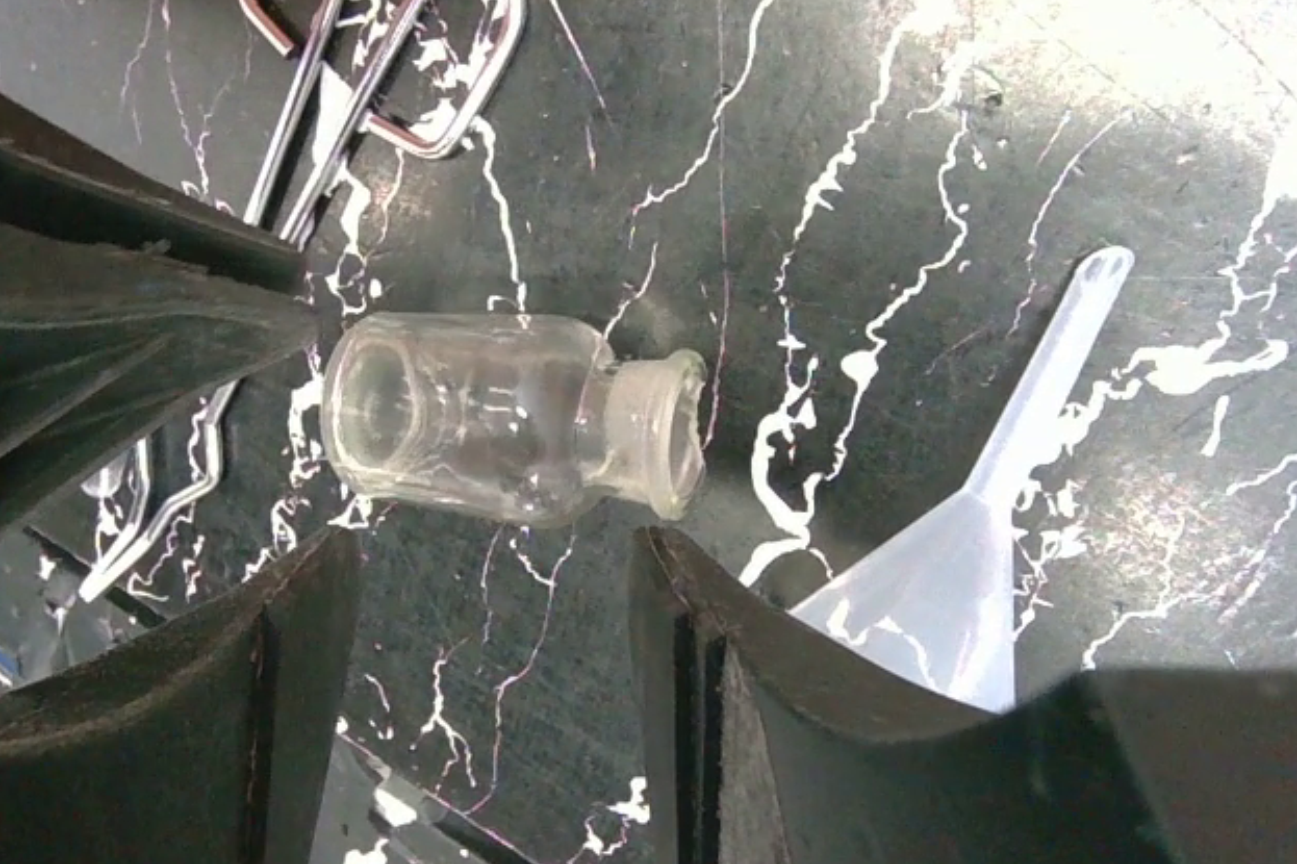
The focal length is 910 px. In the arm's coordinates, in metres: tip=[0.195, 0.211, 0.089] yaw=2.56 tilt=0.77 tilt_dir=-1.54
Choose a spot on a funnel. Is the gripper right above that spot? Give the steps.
Funnel: pixel (917, 606)
Spot straight below the gripper: (592, 474)
Gap right in the picture ≈ 0.062 m
Gap up in the picture ≈ -0.030 m
Picture right, in the arm's axes = (cos(yaw), sin(yaw)) = (cos(2.56), sin(2.56)) = (-0.836, 0.549)
Picture up, in the arm's axes = (-sin(yaw), cos(yaw)) = (-0.549, -0.836)
Move = gap right × picture right + gap up × picture up = 0.062 × (-0.836, 0.549) + (-0.030) × (-0.549, -0.836) = (-0.035, 0.059) m
New position = tip + move = (0.195, 0.211) + (-0.035, 0.059) = (0.160, 0.270) m
Distance to move = √((-0.035)² + 0.059²) = 0.069 m
Lined up (within 0.02 m)? 0.069 ≥ 0.02, so no
